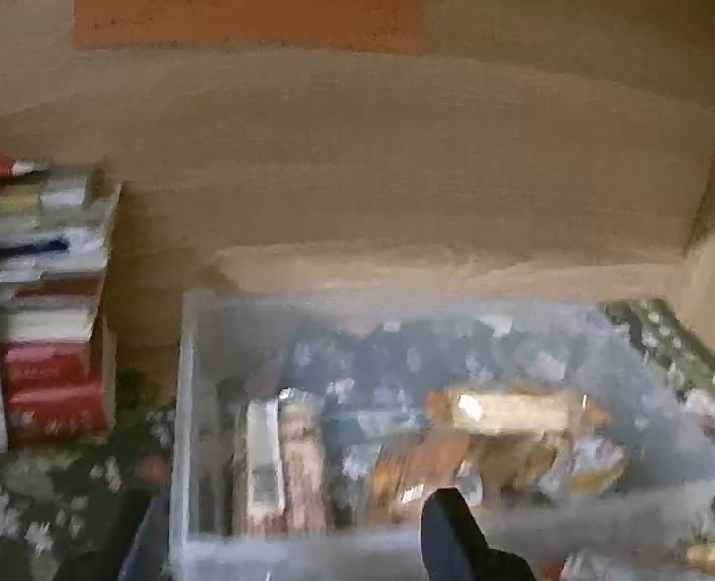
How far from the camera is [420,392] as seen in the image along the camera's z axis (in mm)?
372

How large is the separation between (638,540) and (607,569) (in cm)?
5.4

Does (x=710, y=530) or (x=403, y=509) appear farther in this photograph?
(x=710, y=530)

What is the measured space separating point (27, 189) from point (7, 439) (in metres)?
0.133

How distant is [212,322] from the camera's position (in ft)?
0.982

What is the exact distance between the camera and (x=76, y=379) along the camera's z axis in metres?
0.266

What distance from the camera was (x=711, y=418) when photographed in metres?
0.381

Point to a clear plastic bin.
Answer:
(200,500)

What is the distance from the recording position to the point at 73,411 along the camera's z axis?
0.890 ft

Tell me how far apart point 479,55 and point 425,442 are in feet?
0.819

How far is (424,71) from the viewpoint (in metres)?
0.351

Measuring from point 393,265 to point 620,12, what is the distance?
0.263 metres

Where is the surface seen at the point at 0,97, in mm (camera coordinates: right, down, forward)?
(-197, -116, 271)

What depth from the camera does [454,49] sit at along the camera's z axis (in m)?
0.349

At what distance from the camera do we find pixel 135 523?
0.303 feet

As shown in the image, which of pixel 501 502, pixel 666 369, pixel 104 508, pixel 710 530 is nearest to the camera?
pixel 104 508

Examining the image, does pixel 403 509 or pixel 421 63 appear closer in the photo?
pixel 403 509

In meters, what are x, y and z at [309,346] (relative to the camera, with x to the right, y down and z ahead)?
(-0.027, 0.031, 0.325)
